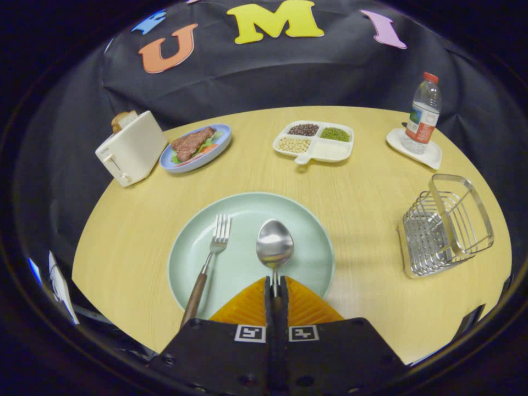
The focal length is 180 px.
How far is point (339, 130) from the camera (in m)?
0.361
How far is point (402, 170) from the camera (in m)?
0.274
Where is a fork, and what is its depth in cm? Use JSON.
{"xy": [221, 232], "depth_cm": 22.6}
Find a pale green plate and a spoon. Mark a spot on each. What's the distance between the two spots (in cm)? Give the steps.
Pale green plate: at (235, 271), depth ≈ 19.2 cm
Spoon: at (274, 241), depth ≈ 16.3 cm
Gap across the image ≈ 7.1 cm
Depth gap = 19.2 − 16.3 = 2.9 cm
Total distance = √(gap across the image² + depth gap²) = √(7.1² + 2.9²) = 7.7 cm
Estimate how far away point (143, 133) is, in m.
0.318
